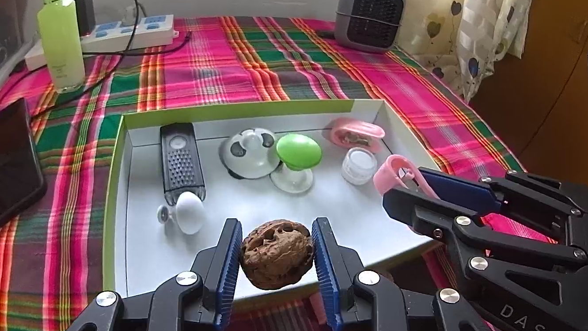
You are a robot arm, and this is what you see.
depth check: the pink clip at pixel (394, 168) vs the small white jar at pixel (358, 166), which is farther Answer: The small white jar.
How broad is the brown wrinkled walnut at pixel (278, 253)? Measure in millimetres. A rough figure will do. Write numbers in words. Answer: Thirty millimetres.
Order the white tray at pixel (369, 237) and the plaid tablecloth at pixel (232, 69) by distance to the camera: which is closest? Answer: The white tray.
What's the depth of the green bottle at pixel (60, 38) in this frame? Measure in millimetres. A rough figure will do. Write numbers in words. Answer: Two hundred six millimetres.
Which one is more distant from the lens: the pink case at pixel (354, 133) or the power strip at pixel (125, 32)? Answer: The power strip.
